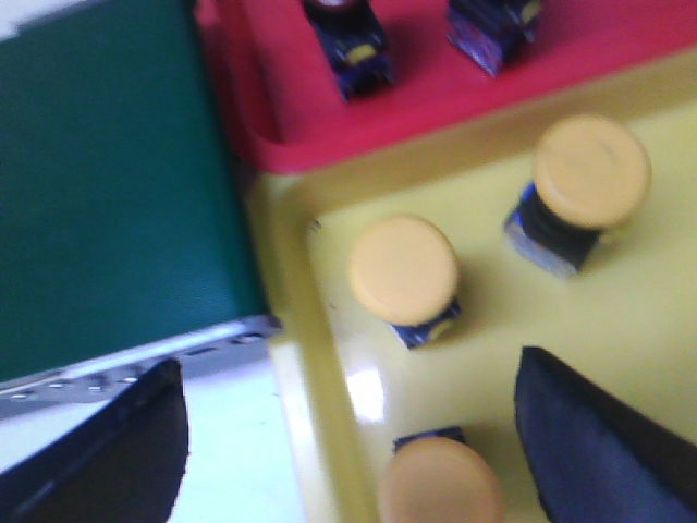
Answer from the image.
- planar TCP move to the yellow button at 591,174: Right by 80 millimetres and up by 30 millimetres.
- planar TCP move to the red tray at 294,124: Left by 31 millimetres and up by 32 millimetres.
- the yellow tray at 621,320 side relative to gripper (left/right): Right.
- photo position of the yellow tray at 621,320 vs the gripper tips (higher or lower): Higher.
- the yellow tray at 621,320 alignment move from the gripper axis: Right by 120 millimetres and down by 45 millimetres.
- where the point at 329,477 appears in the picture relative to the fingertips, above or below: Below.
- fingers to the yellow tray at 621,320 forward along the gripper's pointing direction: 119 millimetres.
